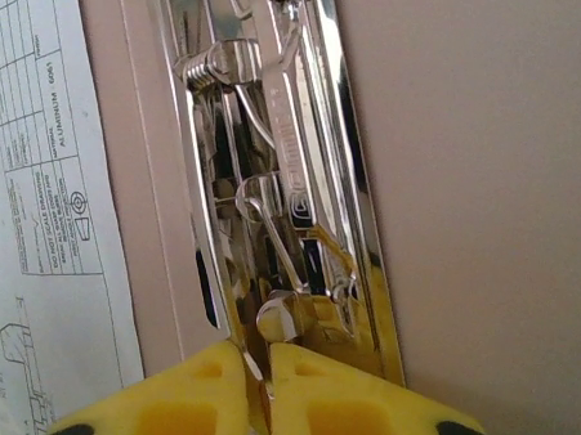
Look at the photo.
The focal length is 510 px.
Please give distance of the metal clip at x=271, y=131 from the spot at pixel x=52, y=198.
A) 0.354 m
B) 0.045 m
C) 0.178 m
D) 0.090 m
D
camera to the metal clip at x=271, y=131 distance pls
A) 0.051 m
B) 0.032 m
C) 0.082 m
C
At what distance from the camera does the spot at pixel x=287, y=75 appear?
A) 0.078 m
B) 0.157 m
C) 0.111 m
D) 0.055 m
A
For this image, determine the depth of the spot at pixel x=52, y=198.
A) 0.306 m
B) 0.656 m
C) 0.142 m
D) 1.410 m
C
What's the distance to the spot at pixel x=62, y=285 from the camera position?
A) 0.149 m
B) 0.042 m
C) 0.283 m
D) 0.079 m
A
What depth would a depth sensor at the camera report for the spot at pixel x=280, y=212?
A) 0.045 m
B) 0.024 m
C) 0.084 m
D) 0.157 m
C
